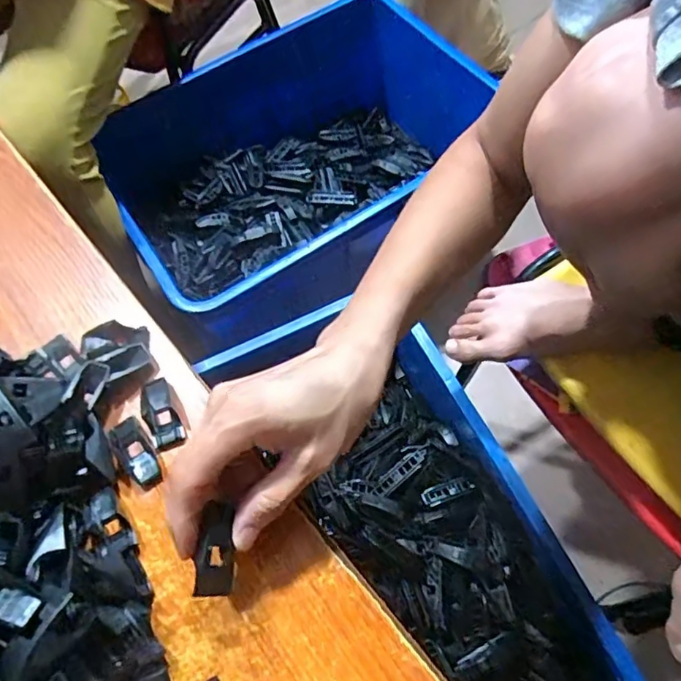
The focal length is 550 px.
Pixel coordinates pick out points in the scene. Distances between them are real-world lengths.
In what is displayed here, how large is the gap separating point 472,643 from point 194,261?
1.931 ft

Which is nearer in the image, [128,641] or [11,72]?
[128,641]

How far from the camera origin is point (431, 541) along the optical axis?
1.982ft

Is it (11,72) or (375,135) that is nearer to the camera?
(11,72)

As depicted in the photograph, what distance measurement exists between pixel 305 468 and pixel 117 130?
0.813 m

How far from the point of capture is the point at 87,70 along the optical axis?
670 millimetres

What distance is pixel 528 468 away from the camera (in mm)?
874

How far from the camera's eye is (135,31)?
762mm

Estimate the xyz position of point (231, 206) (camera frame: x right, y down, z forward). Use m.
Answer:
(-0.160, -0.197, 0.808)

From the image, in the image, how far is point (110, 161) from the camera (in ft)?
2.963

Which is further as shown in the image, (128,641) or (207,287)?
(207,287)

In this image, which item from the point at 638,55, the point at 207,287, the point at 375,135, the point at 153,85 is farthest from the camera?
the point at 153,85

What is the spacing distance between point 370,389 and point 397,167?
0.786 meters

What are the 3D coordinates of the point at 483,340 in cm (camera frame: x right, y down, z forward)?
(14.3, 0.0, 54.8)

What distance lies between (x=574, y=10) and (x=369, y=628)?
30.8cm

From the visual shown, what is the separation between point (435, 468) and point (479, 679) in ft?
0.685

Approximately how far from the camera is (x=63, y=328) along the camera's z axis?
36.4 cm

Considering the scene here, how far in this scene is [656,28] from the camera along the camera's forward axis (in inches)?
7.92

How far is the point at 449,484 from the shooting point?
0.626 m

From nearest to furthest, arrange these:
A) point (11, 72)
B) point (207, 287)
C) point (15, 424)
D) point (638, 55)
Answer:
point (638, 55)
point (15, 424)
point (11, 72)
point (207, 287)

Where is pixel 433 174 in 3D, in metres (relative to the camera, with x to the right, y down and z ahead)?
(0.064, -0.115, 0.379)

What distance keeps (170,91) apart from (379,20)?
16.90 inches

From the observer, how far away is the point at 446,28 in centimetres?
106.5
